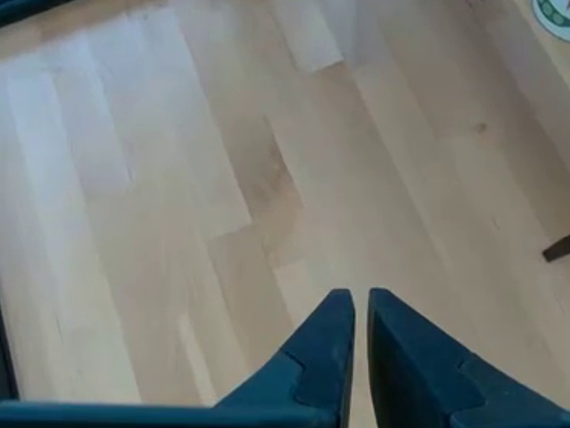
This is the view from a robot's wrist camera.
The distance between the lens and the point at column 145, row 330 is 44 cm.
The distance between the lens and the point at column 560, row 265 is 41 cm.
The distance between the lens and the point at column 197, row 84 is 51 cm.
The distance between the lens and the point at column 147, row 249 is 46 cm.
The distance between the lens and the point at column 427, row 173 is 45 cm.
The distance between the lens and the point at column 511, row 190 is 44 cm.
